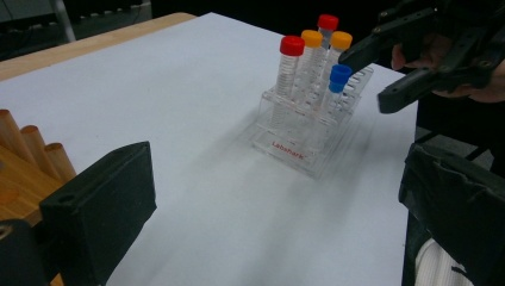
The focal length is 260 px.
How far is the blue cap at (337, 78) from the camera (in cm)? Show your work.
Actual size ≈ 2.3 cm
Endpoints: (331, 91), (344, 65)
Apparent size = √((344 - 331)² + (91 - 65)²) = 29 px
Distance = focal length · actual size / apparent size = 260 · 2.3 / 29 = 20.6 cm
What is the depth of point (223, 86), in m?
0.394
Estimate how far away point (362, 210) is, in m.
0.254
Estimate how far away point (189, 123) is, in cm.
32.1
